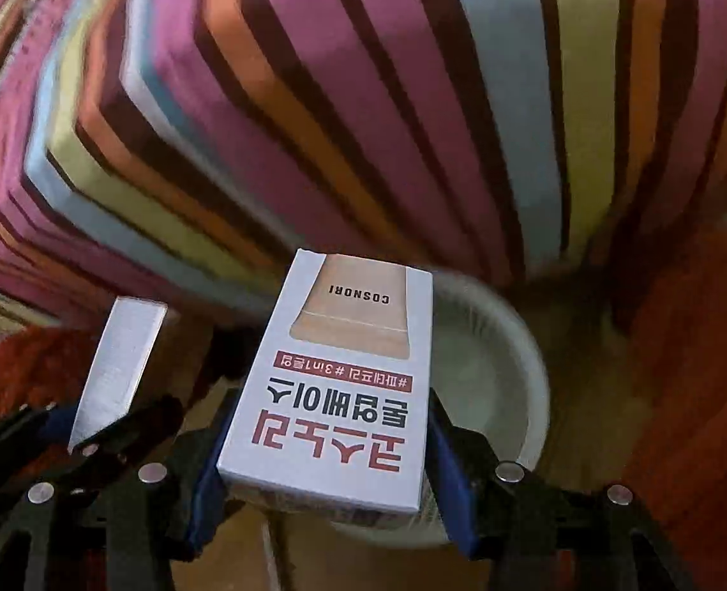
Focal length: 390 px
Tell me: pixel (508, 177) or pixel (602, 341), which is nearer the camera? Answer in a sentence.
In the comparison between pixel (508, 177) and pixel (602, 341), the closer to the camera is pixel (508, 177).

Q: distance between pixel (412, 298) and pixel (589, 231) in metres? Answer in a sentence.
Measured in 3D, the distance from pixel (412, 298) to pixel (589, 231) is 0.264 metres.

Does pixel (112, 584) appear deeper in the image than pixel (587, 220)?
no

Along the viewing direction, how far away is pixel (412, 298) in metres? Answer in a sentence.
From where the picture was taken, pixel (412, 298) is about 0.121 metres away.

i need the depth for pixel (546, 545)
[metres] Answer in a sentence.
Pixel (546, 545) is at a depth of 0.052 metres.

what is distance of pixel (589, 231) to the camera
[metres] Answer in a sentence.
The distance from the camera to pixel (589, 231) is 0.301 metres.

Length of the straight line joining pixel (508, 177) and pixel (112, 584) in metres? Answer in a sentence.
distance from pixel (508, 177) to pixel (112, 584) is roughly 0.256 metres

